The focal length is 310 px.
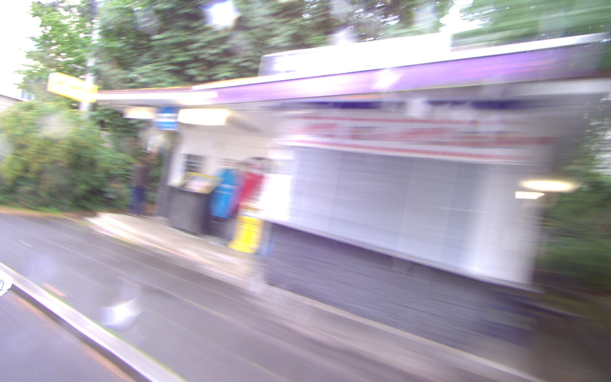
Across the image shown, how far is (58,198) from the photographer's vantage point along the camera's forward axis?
31.0 feet

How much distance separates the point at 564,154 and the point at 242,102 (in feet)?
14.1

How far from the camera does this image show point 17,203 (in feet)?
29.5

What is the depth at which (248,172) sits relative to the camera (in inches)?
306

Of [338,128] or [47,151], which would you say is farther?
[47,151]

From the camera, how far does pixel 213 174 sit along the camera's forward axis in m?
8.94

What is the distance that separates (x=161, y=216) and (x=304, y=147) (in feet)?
22.2

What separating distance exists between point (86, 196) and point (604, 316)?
44.1 feet

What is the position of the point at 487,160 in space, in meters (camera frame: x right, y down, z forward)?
(2.08, -0.43, 3.62)

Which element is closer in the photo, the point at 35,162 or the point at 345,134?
the point at 345,134

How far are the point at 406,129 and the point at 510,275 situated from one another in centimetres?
227

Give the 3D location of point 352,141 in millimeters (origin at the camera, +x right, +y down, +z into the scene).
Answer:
(659, -818, 4575)

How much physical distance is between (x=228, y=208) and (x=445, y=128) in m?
5.64

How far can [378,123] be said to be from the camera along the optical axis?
14.4ft

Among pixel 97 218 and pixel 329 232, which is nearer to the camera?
pixel 329 232

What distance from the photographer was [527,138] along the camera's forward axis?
339 cm

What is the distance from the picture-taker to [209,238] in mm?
7889

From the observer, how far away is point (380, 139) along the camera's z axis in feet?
14.3

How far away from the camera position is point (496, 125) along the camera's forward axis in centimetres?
357

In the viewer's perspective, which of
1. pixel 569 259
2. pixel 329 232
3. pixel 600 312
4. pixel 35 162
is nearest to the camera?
pixel 329 232

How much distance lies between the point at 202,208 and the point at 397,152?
546 centimetres

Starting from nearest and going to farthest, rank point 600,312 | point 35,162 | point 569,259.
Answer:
point 600,312
point 569,259
point 35,162

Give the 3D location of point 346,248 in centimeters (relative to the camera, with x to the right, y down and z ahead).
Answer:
(56, 66, 442)
